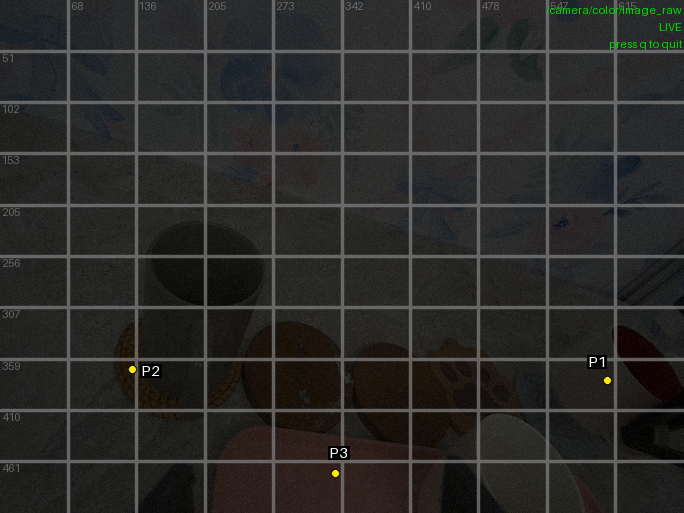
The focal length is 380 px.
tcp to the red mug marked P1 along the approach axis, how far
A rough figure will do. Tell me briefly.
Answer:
I'd say 21 centimeters.
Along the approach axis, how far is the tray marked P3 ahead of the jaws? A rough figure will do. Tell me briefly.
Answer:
15 centimeters more.
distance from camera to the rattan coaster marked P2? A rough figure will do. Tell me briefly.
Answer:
It's 31 centimeters away.
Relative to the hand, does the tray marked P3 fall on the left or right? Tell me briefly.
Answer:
I'm going with right.
